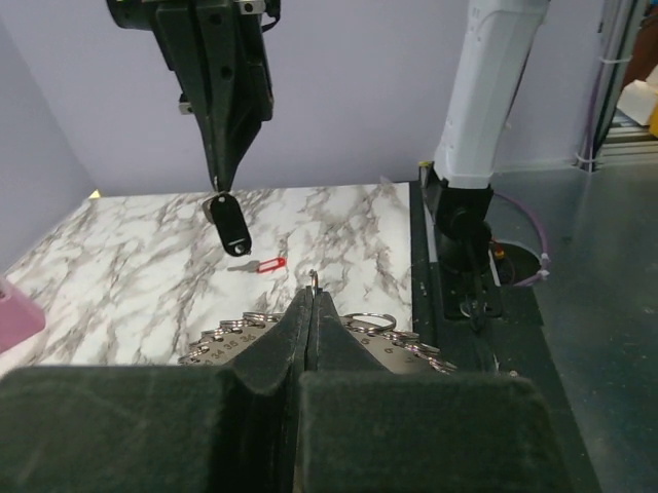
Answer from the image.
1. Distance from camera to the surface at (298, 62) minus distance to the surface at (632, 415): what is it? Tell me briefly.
With the surface at (632, 415) set to zero depth, the surface at (298, 62) sits at 330 millimetres.
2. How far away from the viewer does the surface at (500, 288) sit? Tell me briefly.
The surface at (500, 288) is at a depth of 529 millimetres.
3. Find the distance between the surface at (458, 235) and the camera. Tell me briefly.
The distance between the lens and the surface at (458, 235) is 484 millimetres.
